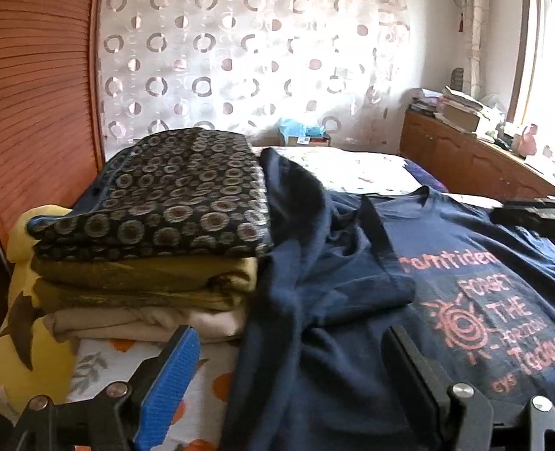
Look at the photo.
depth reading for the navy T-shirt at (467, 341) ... 0.20 metres
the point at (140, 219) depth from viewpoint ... 0.16 metres
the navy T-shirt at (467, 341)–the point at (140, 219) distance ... 0.26 metres
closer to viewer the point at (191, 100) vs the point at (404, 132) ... the point at (191, 100)
